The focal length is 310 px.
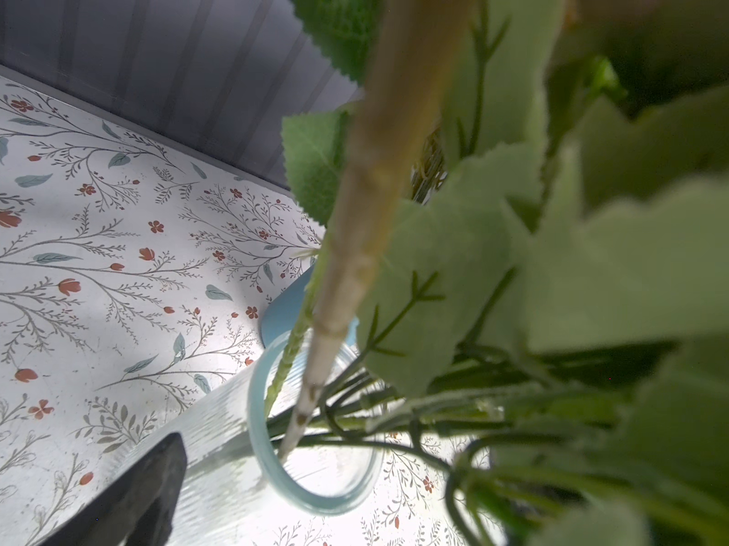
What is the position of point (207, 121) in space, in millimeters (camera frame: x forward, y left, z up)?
(448, 241, 216)

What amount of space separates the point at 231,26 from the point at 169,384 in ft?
1.304

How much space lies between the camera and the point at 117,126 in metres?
0.366

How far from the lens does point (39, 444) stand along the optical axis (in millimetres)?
186

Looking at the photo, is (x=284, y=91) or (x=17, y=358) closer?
(x=17, y=358)

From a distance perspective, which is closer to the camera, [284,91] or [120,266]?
[120,266]

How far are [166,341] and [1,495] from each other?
0.132 meters

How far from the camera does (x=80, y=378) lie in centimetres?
21.8

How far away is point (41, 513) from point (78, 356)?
9.8 centimetres

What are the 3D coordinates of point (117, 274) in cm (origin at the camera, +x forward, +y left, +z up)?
(27.6, 24.0, -0.1)

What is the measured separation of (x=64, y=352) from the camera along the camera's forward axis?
0.720 ft

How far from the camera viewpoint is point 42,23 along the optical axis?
12.12 inches

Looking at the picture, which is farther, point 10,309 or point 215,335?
point 215,335

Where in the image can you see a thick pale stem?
[353, 283]

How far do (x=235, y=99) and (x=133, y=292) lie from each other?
0.304 metres

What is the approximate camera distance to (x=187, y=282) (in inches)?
12.71

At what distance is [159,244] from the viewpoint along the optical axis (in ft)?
1.059

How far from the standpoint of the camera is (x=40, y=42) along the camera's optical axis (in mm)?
318
